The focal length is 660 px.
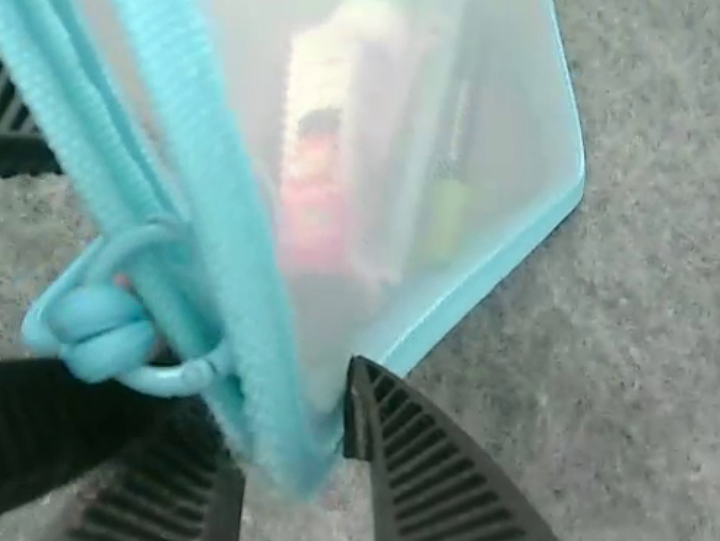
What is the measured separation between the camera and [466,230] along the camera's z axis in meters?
0.219

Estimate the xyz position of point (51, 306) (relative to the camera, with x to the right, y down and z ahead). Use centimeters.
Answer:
(-5.1, 0.6, 10.8)

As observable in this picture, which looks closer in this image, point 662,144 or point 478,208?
point 478,208

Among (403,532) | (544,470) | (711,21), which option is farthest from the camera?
(711,21)

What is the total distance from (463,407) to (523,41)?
13.3 centimetres

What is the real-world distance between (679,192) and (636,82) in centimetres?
4.7

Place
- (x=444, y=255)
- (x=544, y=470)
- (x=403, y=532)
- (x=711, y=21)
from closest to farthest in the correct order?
(x=403, y=532)
(x=444, y=255)
(x=544, y=470)
(x=711, y=21)

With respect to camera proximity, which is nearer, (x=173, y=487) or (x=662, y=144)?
(x=173, y=487)

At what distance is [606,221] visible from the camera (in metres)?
0.258

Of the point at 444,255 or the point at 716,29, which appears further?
the point at 716,29

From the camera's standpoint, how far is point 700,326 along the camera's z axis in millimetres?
260

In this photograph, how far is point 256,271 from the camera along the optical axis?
0.113 metres

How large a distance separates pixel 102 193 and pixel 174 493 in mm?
48

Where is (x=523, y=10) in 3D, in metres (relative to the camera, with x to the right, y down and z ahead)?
(0.059, -0.093, 0.237)

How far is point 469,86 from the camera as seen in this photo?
0.218 metres

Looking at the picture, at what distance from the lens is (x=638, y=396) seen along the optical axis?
0.828ft

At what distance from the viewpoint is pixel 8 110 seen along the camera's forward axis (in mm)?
128

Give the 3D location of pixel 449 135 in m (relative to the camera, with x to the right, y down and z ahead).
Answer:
(0.029, -0.044, 0.213)

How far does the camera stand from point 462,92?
216 millimetres

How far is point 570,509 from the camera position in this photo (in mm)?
243

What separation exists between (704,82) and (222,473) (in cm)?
26.0

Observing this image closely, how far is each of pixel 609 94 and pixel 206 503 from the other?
0.764 feet

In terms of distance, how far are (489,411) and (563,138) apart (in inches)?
4.13
